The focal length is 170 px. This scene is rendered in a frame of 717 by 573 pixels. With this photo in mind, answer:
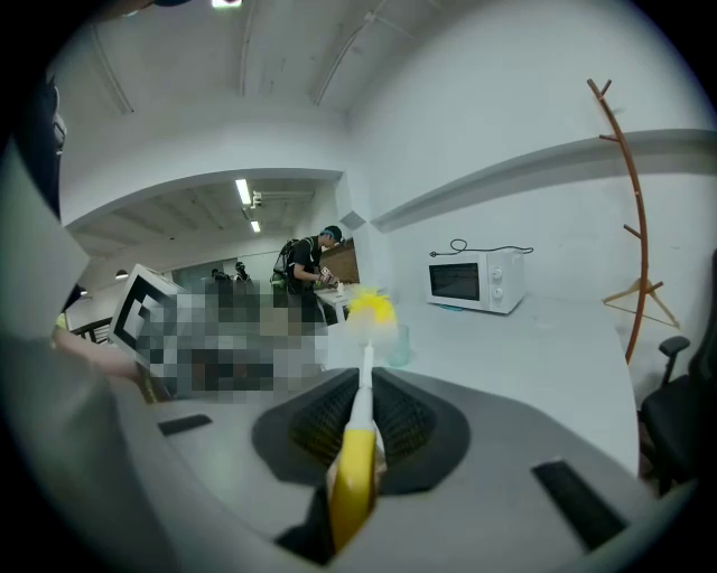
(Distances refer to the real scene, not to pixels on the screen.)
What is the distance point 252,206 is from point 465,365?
4.569m

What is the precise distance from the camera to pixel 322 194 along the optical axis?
3.046 metres

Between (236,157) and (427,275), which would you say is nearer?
(427,275)

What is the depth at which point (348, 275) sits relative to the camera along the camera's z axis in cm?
284.2

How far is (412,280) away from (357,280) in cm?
114.5

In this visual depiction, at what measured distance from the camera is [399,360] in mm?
421

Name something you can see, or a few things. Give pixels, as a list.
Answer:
- cup (402, 345)
- brush (357, 481)

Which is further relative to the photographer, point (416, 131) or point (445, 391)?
point (416, 131)

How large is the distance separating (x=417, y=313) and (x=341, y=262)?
237.7cm

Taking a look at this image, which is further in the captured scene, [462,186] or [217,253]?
[217,253]

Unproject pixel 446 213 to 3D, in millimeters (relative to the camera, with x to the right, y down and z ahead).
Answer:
(631, -538, 1154)

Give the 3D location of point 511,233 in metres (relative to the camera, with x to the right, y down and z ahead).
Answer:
(0.870, -0.299, 0.785)

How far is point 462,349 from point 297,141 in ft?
7.228

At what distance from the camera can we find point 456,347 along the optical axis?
438mm

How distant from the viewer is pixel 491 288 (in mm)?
558

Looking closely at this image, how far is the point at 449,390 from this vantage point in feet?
0.218

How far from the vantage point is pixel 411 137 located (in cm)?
105.7

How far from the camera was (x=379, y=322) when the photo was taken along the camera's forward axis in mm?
162
